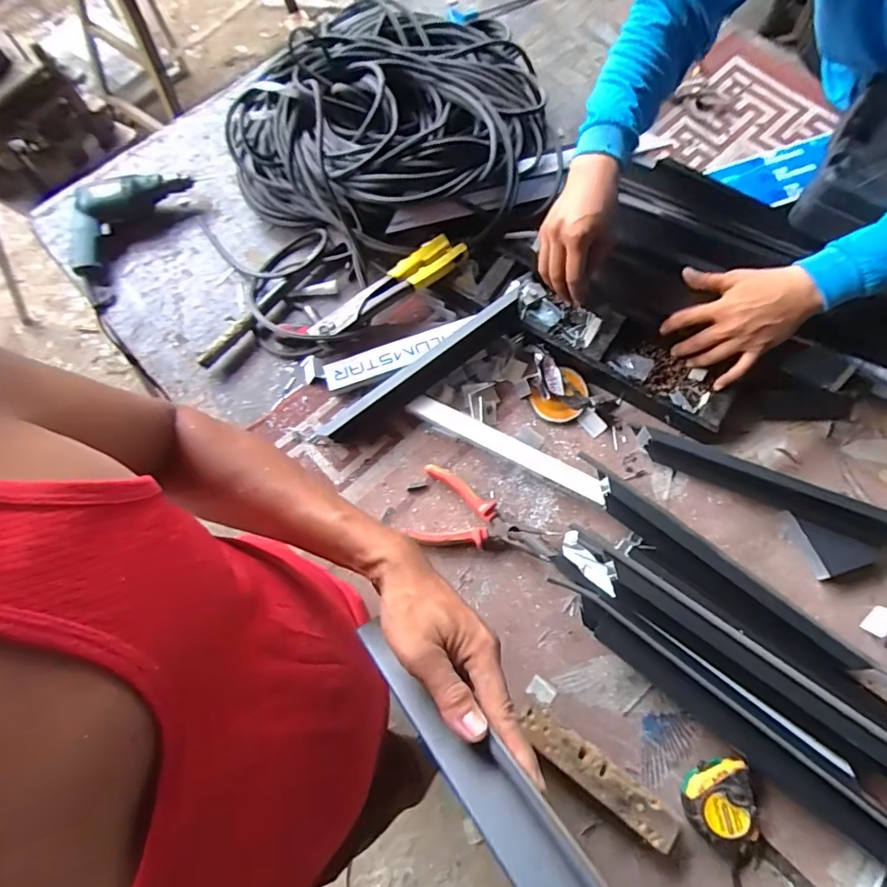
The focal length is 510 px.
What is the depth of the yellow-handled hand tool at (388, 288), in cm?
73.9
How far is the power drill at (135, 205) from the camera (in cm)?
82.7
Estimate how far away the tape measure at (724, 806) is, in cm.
54.8
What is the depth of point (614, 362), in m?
0.71
